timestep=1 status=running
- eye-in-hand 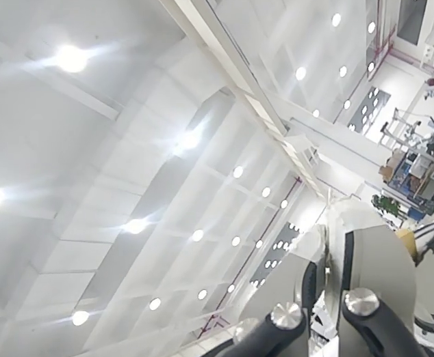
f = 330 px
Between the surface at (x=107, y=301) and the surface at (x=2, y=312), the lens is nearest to the surface at (x=2, y=312).
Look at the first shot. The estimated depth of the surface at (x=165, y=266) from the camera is 5.33 meters.
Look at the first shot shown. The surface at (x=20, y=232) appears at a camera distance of 3.44 meters.
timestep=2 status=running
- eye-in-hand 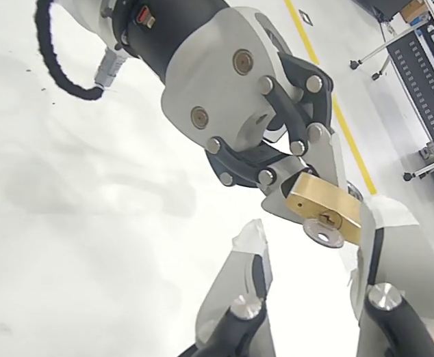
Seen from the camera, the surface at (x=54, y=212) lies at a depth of 0.34 meters.
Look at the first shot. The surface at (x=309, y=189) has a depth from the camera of 6.91 meters.
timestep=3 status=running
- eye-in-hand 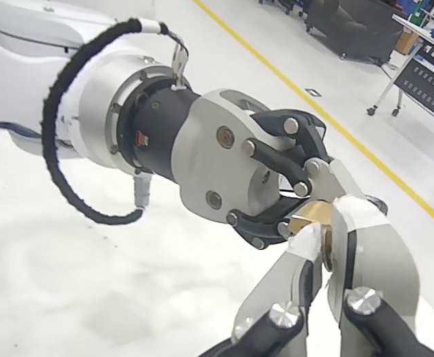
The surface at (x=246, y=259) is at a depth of 0.43 meters.
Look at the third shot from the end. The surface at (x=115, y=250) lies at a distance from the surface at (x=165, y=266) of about 0.93 meters.
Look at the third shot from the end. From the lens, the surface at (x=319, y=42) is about 5.34 meters away.
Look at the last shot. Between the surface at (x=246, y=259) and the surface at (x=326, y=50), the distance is 4.02 meters.
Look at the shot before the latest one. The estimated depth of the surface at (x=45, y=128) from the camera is 0.38 meters.
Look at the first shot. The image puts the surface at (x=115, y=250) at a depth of 4.67 meters.
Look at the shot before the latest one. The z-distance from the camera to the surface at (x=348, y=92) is 2.42 meters.
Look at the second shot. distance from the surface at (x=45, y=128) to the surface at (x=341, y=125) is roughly 2.03 meters
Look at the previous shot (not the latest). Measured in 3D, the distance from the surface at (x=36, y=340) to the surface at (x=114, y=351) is 0.06 meters.
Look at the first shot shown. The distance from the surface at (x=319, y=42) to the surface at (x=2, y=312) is 5.45 meters.
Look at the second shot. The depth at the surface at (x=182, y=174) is 0.43 meters.
